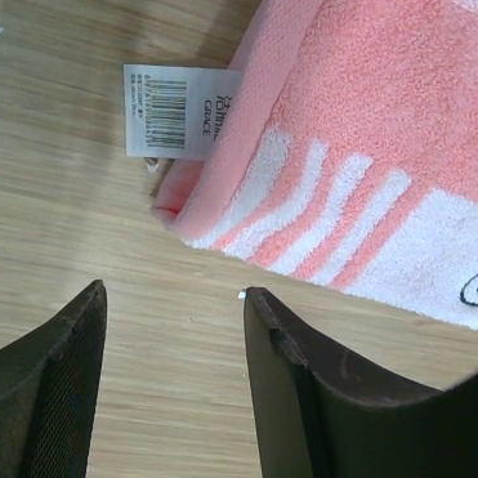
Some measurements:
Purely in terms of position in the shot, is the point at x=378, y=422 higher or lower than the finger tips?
Lower.
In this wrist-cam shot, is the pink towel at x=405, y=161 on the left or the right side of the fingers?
Right.
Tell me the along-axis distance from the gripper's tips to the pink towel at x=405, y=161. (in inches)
2.0 in.
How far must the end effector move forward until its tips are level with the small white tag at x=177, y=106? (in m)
0.052 m.
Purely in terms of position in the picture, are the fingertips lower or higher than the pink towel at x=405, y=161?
Lower.
